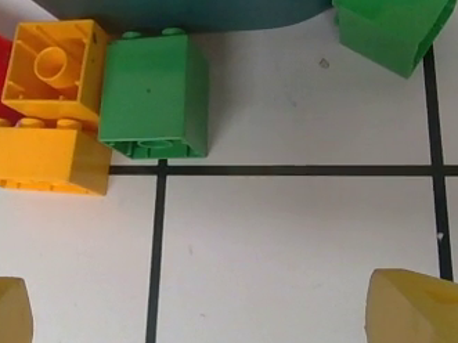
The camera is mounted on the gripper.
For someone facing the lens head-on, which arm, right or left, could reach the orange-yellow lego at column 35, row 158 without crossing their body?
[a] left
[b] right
b

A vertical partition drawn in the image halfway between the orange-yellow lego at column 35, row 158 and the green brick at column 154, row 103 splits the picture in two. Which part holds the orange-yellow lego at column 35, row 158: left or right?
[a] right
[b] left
b

